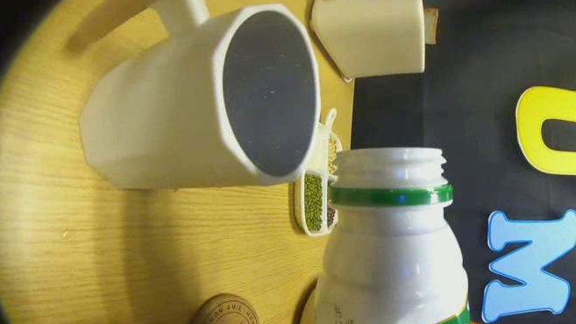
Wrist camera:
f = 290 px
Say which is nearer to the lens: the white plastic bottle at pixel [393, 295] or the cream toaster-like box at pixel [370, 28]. The white plastic bottle.
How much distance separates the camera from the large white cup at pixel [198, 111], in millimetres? Approximately 85 millimetres.
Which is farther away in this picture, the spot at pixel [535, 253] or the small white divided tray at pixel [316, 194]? The spot at pixel [535, 253].
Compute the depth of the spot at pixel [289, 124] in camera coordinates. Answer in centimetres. Approximately 14.1 centimetres.
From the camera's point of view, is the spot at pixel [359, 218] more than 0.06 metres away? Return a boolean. True
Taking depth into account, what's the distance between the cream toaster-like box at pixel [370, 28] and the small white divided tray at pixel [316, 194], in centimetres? Approximately 28.4 centimetres.
